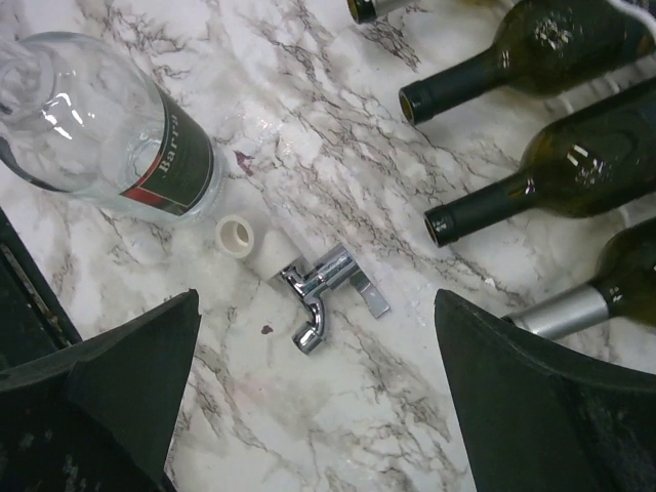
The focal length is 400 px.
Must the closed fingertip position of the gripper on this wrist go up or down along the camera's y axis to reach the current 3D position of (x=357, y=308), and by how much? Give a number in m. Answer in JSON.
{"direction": "down", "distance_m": 0.029}

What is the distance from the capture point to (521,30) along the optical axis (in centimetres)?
27.8

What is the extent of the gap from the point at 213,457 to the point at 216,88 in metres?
0.321

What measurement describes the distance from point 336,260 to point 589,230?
0.206m

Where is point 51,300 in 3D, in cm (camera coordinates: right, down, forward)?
(-25.2, 4.7, 35.8)

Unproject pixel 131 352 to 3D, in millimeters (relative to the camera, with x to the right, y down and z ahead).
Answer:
(-50, 26, 100)

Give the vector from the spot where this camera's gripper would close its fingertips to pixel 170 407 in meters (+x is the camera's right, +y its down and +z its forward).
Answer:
(-0.043, 0.029, -0.027)

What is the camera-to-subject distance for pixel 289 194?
0.347m

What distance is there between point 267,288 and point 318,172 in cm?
10.8

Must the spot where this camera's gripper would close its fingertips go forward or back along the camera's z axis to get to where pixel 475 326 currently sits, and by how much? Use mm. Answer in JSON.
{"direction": "back", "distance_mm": 43}

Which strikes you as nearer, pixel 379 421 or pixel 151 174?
pixel 151 174

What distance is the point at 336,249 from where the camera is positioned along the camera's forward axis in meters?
0.316

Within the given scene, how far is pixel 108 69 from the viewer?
0.216 m

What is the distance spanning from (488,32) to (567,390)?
0.365 metres

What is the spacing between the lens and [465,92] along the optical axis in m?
0.288

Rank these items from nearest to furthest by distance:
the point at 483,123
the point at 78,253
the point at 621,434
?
1. the point at 621,434
2. the point at 483,123
3. the point at 78,253

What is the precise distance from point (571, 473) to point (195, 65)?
0.401m

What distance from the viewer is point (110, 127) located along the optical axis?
0.217 meters

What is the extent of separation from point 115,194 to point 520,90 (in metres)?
0.288

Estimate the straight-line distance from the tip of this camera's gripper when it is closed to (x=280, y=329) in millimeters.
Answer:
197

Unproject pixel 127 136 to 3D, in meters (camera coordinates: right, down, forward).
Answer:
(-0.114, -0.063, 0.224)

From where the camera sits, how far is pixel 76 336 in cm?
35.3

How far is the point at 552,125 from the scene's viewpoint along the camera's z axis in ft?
0.911

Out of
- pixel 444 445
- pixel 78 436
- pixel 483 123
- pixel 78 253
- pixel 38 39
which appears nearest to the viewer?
pixel 78 436

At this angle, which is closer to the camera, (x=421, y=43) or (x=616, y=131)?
(x=616, y=131)

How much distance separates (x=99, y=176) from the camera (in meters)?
0.226

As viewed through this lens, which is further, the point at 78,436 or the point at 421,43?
the point at 421,43
